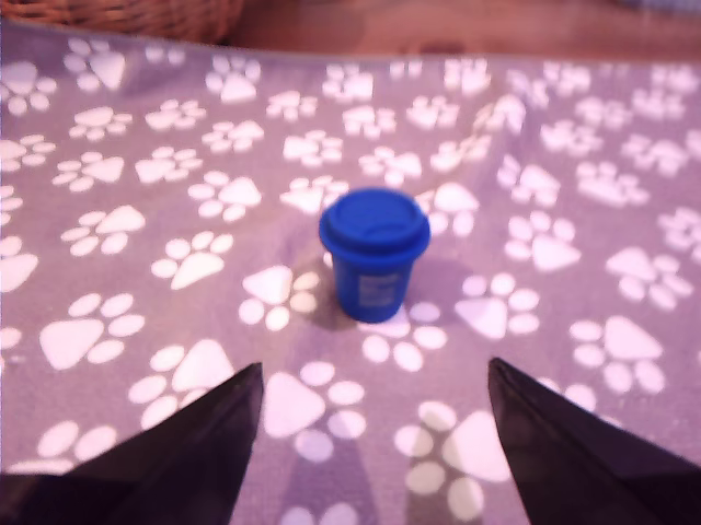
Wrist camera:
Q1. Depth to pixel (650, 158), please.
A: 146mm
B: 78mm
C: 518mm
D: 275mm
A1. D: 275mm

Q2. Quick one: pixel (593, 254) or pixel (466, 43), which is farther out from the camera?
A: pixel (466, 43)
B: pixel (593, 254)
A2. A: pixel (466, 43)

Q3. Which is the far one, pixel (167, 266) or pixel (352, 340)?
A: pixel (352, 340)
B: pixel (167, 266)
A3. B: pixel (167, 266)

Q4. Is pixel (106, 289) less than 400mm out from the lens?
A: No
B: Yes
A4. B: Yes

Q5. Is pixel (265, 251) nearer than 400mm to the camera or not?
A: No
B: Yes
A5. B: Yes

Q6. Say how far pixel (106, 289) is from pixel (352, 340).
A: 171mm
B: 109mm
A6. B: 109mm

